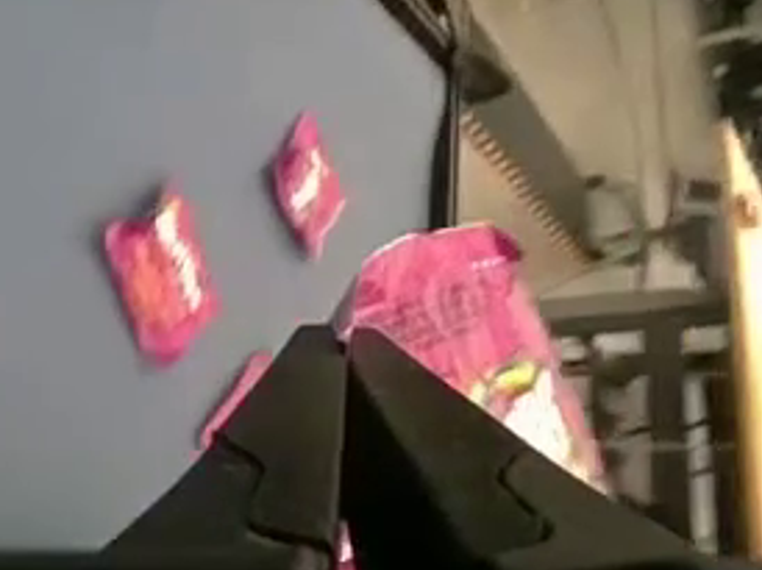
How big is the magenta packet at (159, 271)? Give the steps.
Physical size ≈ 7.6 cm
Endpoints: (143, 217), (184, 350)
Size in pixels = √((184 - 143)² + (350 - 217)²) = 139 px
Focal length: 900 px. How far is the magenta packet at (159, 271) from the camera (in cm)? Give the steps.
Distance from the camera = focal length × physical size / size in pixels = 900 × 7.6 / 139 = 49.2 cm
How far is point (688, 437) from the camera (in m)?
2.604
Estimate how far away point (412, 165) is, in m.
0.751
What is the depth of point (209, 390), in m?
0.506
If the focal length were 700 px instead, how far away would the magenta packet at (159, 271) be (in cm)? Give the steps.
Distance from the camera = focal length × physical size / size in pixels = 700 × 7.6 / 139 = 38.3 cm
